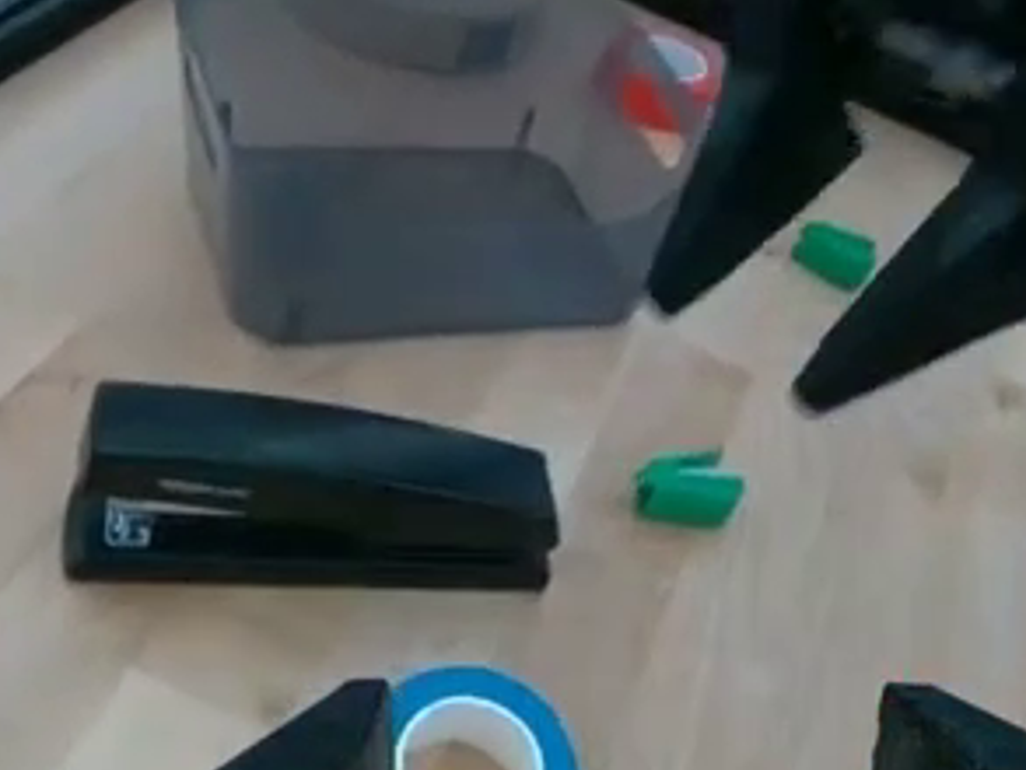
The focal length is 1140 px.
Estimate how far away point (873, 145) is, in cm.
65.9
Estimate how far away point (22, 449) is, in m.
0.371
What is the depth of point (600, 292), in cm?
47.5
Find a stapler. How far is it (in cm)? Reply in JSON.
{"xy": [309, 488], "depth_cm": 33.5}
